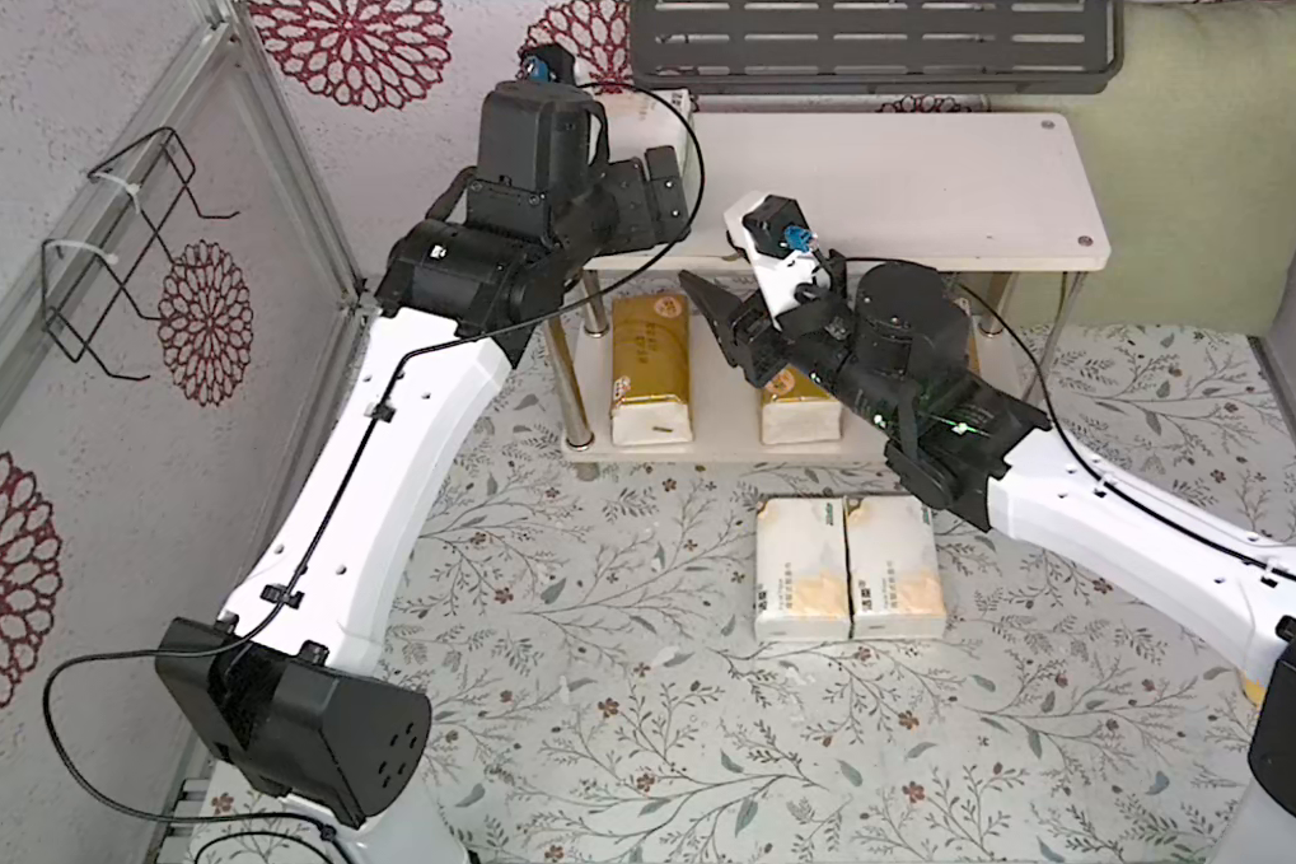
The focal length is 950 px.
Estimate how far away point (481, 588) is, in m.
0.96
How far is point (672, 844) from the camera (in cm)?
80.9
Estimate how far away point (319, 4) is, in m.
0.99
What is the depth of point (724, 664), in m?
0.91
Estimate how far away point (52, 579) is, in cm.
76.4
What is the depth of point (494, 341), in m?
0.51
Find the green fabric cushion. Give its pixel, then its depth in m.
(1197, 163), 1.001 m
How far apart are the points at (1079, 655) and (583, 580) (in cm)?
49.7
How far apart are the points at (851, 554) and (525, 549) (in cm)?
34.2
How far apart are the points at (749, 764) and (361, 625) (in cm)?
50.4
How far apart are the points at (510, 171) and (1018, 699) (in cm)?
67.3
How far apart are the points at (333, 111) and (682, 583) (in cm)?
66.3
